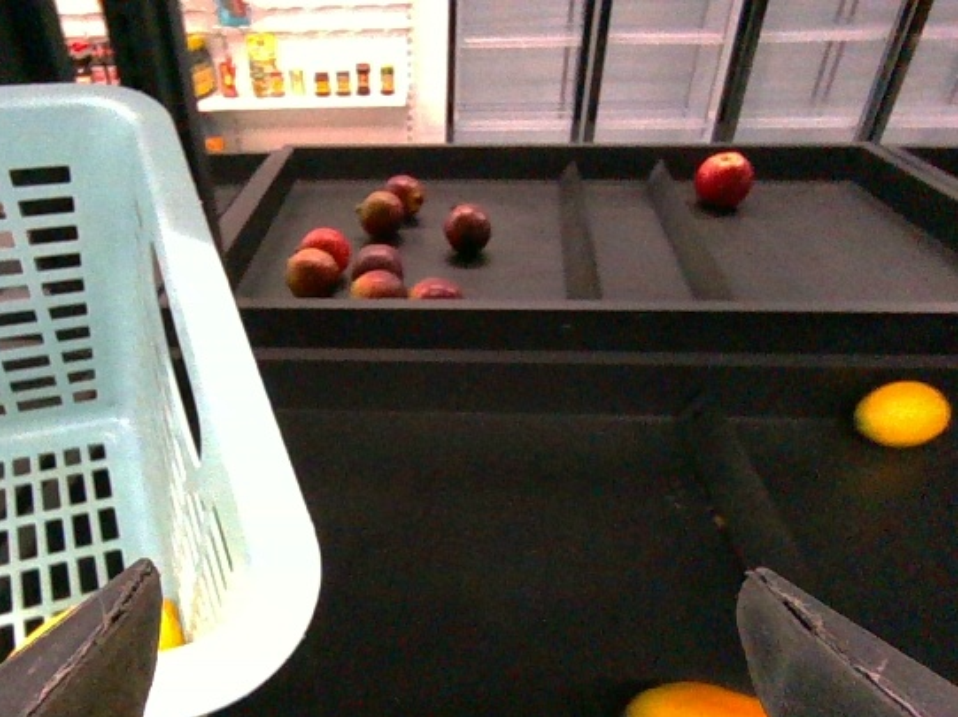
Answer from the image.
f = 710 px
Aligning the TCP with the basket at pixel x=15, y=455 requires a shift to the left.
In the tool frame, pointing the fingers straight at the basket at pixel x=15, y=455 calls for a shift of 223 millimetres left and 141 millimetres down.
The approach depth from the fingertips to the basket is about 262 millimetres.
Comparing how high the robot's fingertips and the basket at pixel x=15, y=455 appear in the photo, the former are lower.
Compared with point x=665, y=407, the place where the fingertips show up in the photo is lower.
